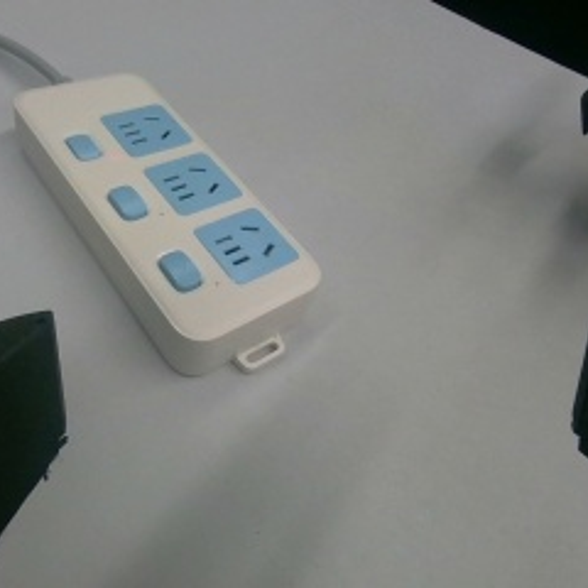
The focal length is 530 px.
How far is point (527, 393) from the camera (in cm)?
24.9
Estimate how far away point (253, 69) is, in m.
0.370
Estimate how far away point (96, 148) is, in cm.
24.2
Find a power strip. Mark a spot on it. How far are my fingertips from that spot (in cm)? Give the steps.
Where the fingertips would meet: pixel (314, 329), depth ≈ 11.4 cm
Power strip: pixel (214, 275), depth ≈ 21.3 cm
Ahead = object depth - fingertip depth = 21.3 - 11.4 = 9.9 cm
Right of the fingertips ≈ -3.2 cm
Down from the fingertips ≈ -1.5 cm
Total distance = √(ahead² + right² + down²) = √(9.9² + (-3.2)² + (-1.5)²) = 10.5 cm
